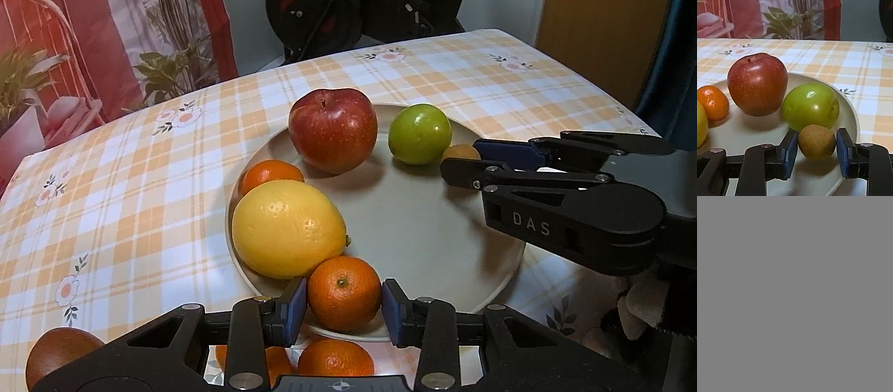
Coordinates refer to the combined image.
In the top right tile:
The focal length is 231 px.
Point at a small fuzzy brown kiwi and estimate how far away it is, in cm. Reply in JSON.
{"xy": [817, 141], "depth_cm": 13.2}
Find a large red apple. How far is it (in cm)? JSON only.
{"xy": [757, 83], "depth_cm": 19.5}
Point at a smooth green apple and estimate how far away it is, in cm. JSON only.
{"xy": [809, 105], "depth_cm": 17.9}
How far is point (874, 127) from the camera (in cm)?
20.8
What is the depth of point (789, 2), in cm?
85.1
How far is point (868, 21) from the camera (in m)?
1.516
